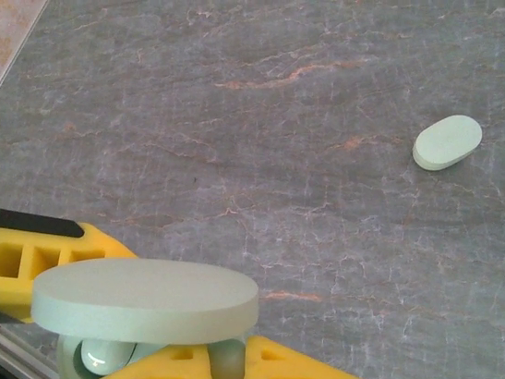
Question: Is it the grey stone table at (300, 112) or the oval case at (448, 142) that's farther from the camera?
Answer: I'd go with the grey stone table.

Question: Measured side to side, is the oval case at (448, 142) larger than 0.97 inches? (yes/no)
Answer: yes

